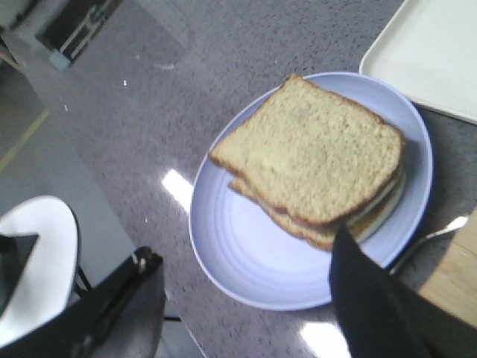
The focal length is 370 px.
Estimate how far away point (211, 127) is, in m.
0.46
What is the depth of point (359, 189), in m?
0.24
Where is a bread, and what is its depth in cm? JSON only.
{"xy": [314, 153], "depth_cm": 27.2}
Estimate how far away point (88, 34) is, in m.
0.94
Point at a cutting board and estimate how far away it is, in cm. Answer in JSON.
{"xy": [451, 286], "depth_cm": 21.9}
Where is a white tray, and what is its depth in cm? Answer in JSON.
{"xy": [422, 54], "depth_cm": 31.6}
